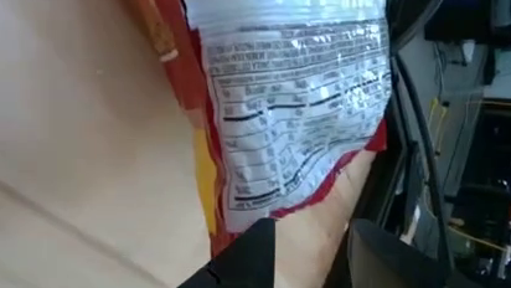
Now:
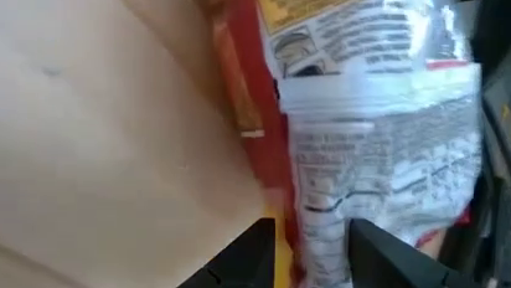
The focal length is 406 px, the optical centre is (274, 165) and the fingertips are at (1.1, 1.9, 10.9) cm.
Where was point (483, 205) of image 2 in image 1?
[397, 162]
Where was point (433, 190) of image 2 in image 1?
[347, 107]
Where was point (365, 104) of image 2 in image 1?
[269, 13]
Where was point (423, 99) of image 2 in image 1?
[328, 15]
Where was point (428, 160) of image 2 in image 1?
[340, 78]
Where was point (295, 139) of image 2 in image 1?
[207, 53]
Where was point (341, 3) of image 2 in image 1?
out of view
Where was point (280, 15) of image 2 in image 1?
out of view
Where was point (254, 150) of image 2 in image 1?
[174, 74]
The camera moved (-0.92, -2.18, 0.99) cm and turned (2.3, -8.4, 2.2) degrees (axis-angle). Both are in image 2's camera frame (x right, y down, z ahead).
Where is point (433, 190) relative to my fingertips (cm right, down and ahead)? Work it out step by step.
Match in image 1: (347, 107)
Lens distortion: small
Corrected for the turn = (347, 107) rotated by (-2.3, 8.4, -2.2) degrees = (408, 118)
Parallax in y = 118 - 190 = -72 px
Pixels from centre = 118 - 165 = -47 px
Depth = (focal length * move down - pixels from centre * move ahead) / parallax = (406 * (-2.18) - (-47) * 0.99) / (-72) = (-885.08 - (-46.53)) / (-72) = -838.55 / (-72) = 11.6 cm
Right of the camera = (x - centre x) * depth / focal length = (433 - 274) * 11.6 / 406 = 4.5 cm
Down from the camera = (y - centre y) * depth / focal length = (190 - 165) * 11.6 / 406 = 0.7 cm
From the fingertips = (right, down, depth) - fingertips = (4.5, 0.7, 11.6) - (1.1, 1.9, 10.9) = (3.4, -1.2, 0.7) cm
Between the fingers? maybe
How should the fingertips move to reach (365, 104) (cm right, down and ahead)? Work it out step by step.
Match in image 1: (269, 13)
Lens distortion: small
Corrected for the turn = (269, 13) rotated by (-2.3, 8.4, -2.2) degrees = (323, 29)
Parallax in y = 29 - 104 = -75 px
Pixels from centre = 29 - 165 = -136 px
Depth = (focal length * move down - pixels from centre * move ahead) / parallax = (406 * (-2.18) - (-136) * 0.99) / (-75) = (-885.08 - (-134.64)) / (-75) = -750.44 / (-75) = 10.0 cm
Right of the camera = (x - centre x) * depth / focal length = (365 - 274) * 10.0 / 406 = 2.2 cm
Down from the camera = (y - centre y) * depth / focal length = (104 - 165) * 10.0 / 406 = -1.5 cm
From the fingertips = (right, down, depth) - fingertips = (2.2, -1.5, 10.0) - (1.1, 1.9, 10.9) = (1.1, -3.4, -0.9) cm
Between the fingers? no
